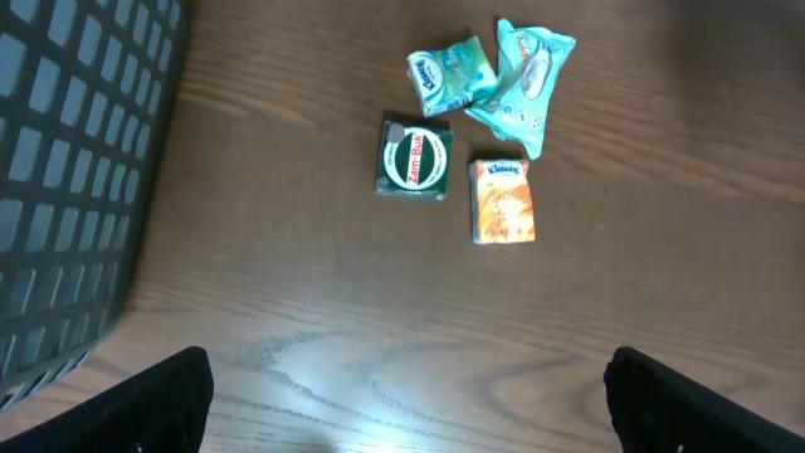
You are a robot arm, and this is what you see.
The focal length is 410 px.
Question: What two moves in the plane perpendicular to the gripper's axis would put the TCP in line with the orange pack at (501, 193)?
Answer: right: 83 mm, down: 58 mm

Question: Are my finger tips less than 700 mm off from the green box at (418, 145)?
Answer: yep

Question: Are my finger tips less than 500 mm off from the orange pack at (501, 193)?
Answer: yep

